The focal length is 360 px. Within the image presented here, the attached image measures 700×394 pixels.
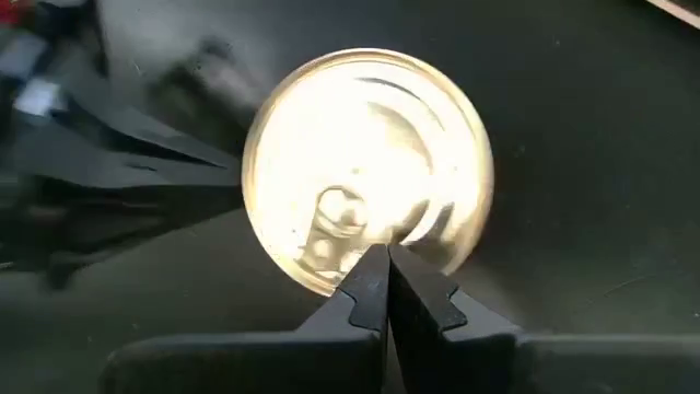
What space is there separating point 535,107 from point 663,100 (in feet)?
0.141

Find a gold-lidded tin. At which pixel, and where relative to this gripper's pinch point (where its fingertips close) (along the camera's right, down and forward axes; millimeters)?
(366, 164), offset (-6, -30, 12)

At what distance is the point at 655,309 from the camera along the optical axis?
13.6 centimetres

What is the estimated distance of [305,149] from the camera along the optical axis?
0.126m

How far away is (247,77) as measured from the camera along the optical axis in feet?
0.609

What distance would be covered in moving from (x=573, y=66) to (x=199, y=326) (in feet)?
0.753

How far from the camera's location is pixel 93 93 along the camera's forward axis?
4.72 inches

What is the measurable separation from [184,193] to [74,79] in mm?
51

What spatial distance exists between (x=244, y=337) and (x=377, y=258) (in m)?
0.058

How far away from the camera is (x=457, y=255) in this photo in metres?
0.116

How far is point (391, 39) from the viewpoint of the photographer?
0.161m

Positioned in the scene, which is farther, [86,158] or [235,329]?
[235,329]

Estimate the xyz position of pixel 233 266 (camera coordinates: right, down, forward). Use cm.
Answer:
(-6.7, 3.8, 19.7)

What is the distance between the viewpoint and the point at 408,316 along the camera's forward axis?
77 mm

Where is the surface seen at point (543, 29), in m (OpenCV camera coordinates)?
(0.076, -0.068, 0.141)

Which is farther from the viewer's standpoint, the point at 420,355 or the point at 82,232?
the point at 82,232

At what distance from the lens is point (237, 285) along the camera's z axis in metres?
0.197

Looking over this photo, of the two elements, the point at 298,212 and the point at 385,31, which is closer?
the point at 298,212
